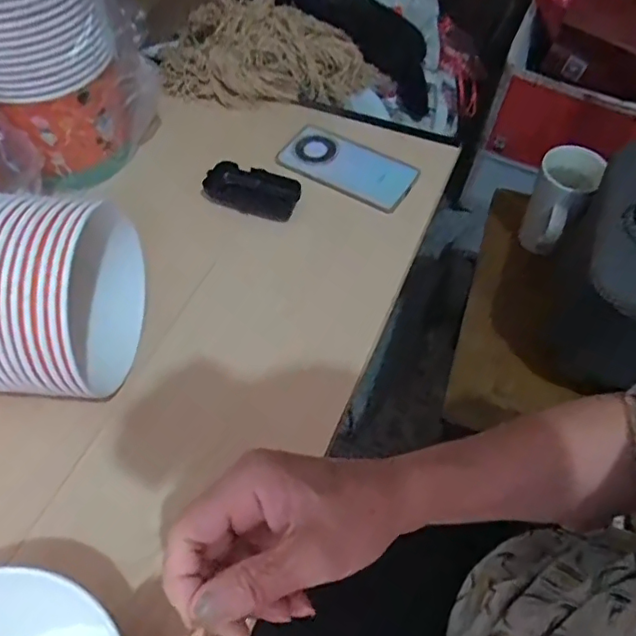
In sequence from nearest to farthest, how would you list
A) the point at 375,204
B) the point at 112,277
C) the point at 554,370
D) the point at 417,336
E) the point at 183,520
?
the point at 183,520 < the point at 112,277 < the point at 375,204 < the point at 554,370 < the point at 417,336

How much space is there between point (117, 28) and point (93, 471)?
43.5cm

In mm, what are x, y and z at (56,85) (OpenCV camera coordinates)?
(-255, -227, 547)

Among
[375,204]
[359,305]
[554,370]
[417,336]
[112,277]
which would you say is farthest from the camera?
[417,336]

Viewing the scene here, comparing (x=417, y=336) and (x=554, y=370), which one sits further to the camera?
(x=417, y=336)

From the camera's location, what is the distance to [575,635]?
365 mm

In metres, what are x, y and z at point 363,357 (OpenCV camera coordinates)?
(0.044, 0.039, 0.548)

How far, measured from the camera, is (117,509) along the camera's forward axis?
46.5 cm

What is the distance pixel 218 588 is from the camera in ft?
0.85

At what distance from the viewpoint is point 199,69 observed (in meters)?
0.73

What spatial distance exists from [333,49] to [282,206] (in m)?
0.27

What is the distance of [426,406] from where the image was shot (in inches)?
46.20

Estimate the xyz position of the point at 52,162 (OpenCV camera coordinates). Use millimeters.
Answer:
(-293, -172, 620)

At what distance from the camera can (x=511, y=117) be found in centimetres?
117.8

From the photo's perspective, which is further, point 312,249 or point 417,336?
point 417,336

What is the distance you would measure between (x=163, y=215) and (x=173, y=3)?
83.9cm

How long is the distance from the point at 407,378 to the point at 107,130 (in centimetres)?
75.7

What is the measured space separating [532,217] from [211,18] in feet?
1.76

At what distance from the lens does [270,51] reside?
0.73 meters

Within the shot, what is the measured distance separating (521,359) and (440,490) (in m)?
0.47

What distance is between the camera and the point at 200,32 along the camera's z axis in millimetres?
820

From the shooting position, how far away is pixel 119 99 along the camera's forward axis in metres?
0.62
